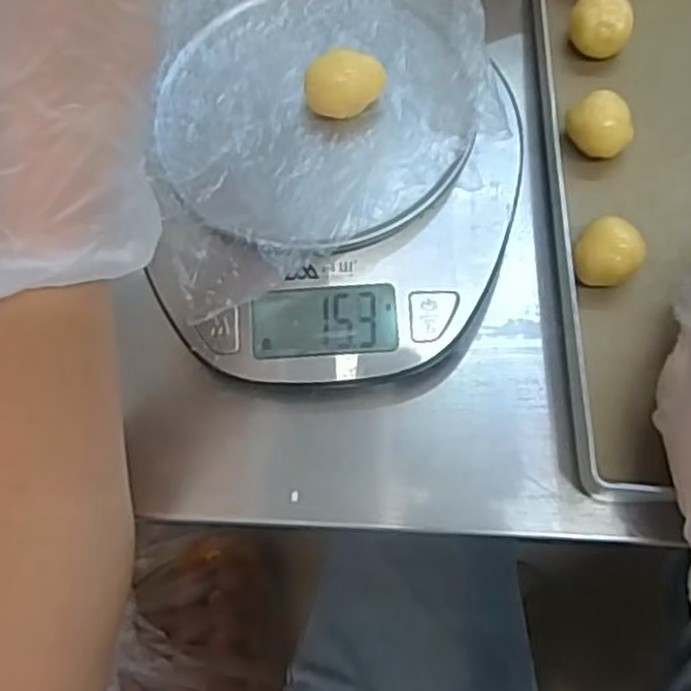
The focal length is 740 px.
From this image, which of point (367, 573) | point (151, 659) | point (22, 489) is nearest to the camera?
point (22, 489)

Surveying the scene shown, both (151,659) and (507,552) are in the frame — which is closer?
(507,552)

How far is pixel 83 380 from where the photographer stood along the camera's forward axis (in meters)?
0.235

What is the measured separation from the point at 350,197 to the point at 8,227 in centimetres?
13.2

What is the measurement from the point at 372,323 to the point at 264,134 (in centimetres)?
9.3

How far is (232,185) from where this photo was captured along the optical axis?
0.995ft

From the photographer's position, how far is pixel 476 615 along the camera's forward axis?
55.4 cm

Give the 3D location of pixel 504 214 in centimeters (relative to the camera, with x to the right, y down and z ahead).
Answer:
(6.6, -5.5, 30.6)

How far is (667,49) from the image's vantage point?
34.4 centimetres

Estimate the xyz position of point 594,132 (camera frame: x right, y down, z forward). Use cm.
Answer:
(10.7, -9.2, 31.4)

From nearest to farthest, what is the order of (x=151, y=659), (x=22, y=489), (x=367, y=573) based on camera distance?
(x=22, y=489)
(x=367, y=573)
(x=151, y=659)

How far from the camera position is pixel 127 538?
28.6cm

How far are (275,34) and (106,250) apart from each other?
6.58 inches

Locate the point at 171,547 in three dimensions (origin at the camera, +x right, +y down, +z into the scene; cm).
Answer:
(-21.2, 24.5, 93.0)

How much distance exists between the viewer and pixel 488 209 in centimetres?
30.6

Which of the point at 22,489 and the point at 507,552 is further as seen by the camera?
the point at 507,552

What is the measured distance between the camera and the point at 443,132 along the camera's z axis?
0.293 metres

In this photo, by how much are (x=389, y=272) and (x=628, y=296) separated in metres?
0.101

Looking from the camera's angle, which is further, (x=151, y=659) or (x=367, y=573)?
(x=151, y=659)

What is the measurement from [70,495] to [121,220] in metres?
0.096

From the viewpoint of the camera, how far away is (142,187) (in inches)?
8.37

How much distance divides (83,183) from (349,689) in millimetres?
412

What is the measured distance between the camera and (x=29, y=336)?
219mm
